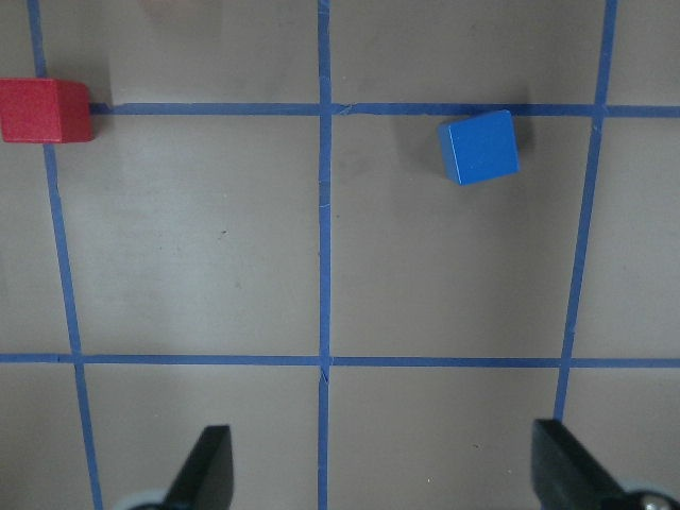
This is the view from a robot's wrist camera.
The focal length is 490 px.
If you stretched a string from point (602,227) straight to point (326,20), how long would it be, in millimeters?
306 mm

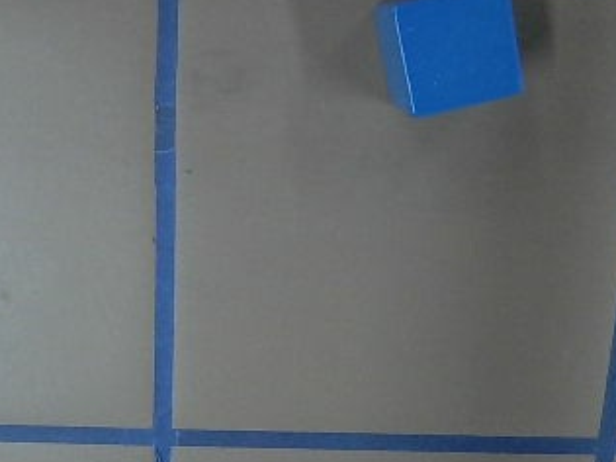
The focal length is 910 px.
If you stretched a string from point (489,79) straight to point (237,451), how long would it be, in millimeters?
233 mm

